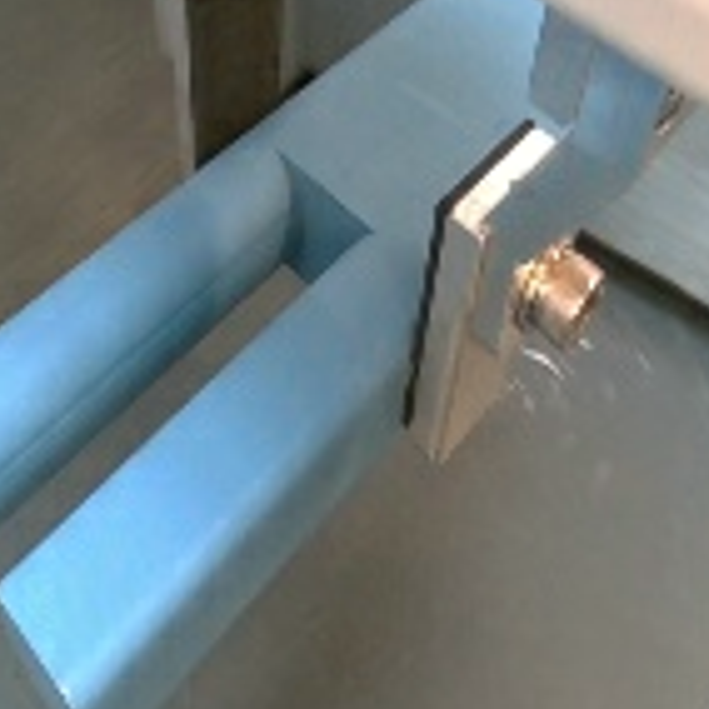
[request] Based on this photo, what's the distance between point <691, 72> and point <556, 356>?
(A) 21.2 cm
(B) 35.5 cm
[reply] A
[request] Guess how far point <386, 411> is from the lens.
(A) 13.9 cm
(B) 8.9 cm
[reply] A
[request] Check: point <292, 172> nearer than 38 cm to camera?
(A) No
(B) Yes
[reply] B
